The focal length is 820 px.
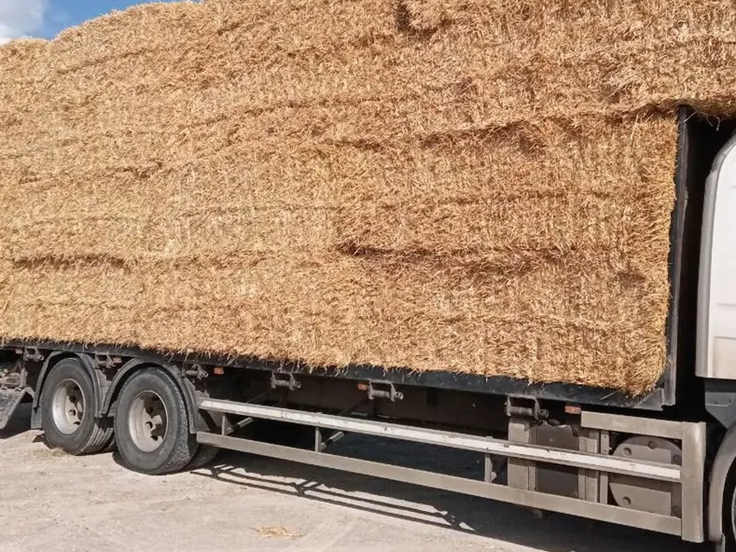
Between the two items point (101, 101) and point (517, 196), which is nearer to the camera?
point (517, 196)

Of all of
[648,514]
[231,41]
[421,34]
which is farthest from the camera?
[231,41]

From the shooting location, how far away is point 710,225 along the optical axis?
5.48 meters

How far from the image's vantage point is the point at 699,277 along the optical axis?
5.55 m

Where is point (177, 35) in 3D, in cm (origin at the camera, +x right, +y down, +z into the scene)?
(-200, -252, 851)

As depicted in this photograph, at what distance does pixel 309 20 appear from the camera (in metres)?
7.40

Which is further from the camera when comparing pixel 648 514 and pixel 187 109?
pixel 187 109

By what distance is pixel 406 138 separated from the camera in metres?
6.61

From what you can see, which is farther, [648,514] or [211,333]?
[211,333]

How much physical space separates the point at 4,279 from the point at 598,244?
290 inches

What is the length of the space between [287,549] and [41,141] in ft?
19.6

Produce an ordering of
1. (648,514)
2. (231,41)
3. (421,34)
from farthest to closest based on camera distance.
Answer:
(231,41), (421,34), (648,514)

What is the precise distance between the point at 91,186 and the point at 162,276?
1681 millimetres

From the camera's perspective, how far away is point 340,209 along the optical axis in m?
6.92

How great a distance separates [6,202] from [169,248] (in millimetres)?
3099

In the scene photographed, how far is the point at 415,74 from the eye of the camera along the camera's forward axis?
663cm

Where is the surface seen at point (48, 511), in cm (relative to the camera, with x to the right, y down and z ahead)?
(-278, 205, 722)

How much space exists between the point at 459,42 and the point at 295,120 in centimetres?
172

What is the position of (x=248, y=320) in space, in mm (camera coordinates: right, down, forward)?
(-1075, 397, 7405)

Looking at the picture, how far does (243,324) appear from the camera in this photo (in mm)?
7441

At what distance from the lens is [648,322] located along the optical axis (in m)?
5.29

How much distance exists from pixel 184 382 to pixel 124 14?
13.7ft

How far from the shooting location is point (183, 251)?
801 centimetres
